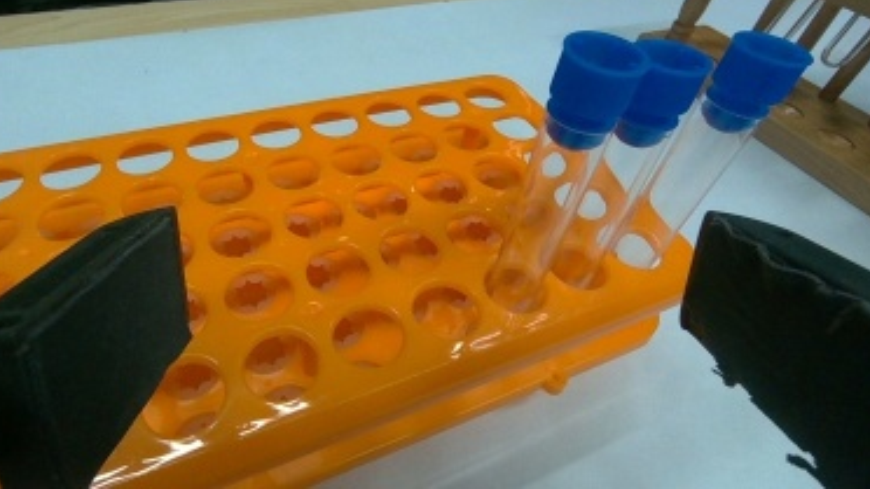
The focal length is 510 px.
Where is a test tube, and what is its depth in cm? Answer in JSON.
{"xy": [763, 64], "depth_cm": 10.8}
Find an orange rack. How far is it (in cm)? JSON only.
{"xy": [342, 197], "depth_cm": 16.4}
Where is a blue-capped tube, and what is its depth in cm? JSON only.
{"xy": [679, 69], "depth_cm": 10.4}
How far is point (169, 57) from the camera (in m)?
0.31
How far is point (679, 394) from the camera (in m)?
0.18
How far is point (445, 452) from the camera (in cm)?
15.7
